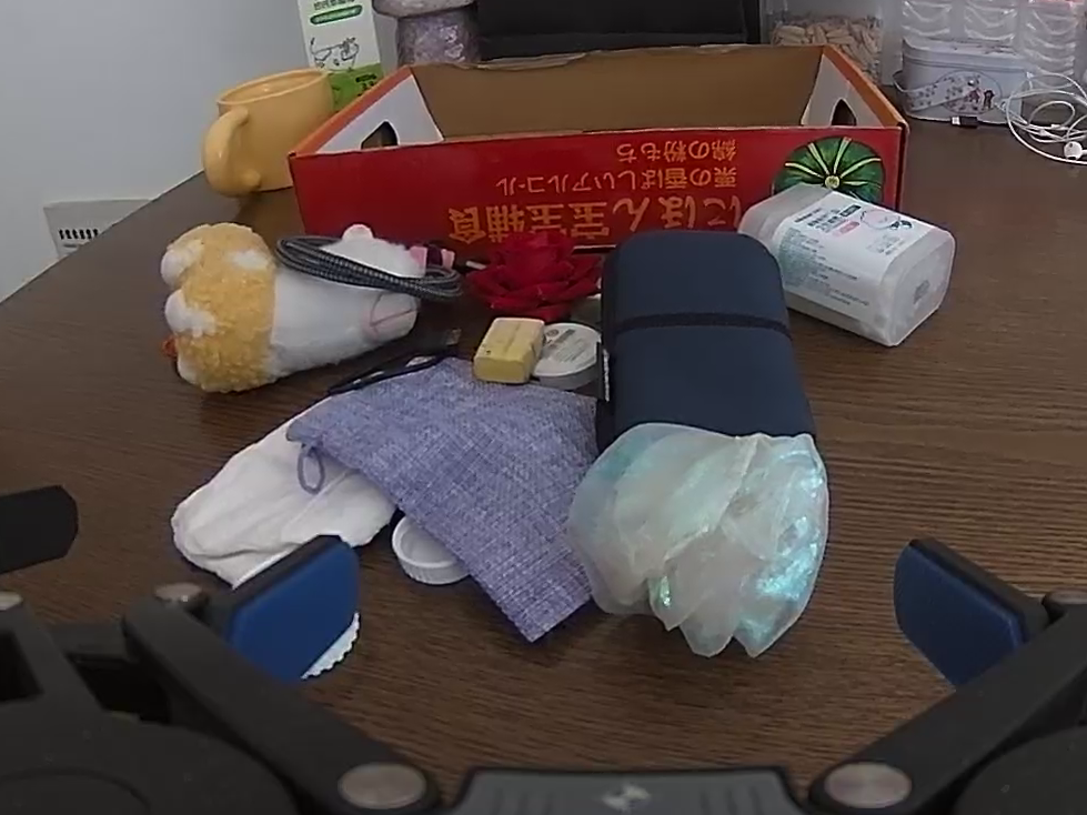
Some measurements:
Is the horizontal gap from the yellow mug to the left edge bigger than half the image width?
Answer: no
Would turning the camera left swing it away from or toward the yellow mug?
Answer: toward
